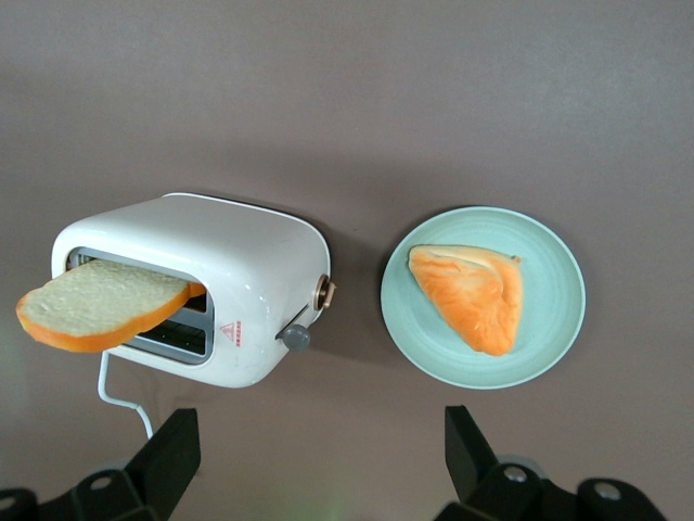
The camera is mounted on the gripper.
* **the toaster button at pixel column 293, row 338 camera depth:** 13.5 in
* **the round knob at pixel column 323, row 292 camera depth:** 17.2 in
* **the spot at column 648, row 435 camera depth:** 17.3 in
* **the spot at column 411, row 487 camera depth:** 21.3 in
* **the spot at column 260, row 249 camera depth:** 14.2 in
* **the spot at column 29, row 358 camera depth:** 25.9 in
